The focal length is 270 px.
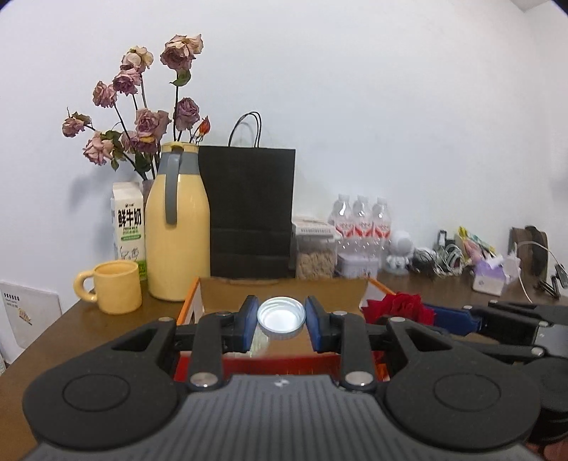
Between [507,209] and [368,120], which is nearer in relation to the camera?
[368,120]

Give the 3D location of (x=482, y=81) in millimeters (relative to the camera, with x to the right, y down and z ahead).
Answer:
(849, -662, 731)

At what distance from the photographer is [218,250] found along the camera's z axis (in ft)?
2.070

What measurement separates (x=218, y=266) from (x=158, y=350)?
0.580 meters

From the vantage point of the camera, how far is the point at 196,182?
49.6 centimetres

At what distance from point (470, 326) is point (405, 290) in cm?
49.9

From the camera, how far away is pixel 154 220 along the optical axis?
0.460 meters

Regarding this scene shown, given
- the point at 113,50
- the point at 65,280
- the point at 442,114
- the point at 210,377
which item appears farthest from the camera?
the point at 442,114

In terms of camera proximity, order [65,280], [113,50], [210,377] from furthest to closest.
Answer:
[65,280] → [113,50] → [210,377]

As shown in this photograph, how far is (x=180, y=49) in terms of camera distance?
350 millimetres

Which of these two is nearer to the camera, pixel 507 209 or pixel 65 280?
pixel 65 280

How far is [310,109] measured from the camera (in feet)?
2.286

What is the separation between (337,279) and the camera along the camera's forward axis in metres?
0.482

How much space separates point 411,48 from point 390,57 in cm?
12.2

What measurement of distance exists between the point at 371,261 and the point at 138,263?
58.5 centimetres

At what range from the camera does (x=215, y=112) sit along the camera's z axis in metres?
0.665

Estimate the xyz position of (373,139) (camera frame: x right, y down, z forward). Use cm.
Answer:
(27.9, -29.7, 73.8)

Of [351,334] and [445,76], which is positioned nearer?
[351,334]

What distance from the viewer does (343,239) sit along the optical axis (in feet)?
2.405

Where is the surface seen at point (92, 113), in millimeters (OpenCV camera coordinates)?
(-594, -388, 603)

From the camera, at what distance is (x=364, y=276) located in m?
0.669

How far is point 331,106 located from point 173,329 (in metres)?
0.764

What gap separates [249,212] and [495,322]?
55.4 cm
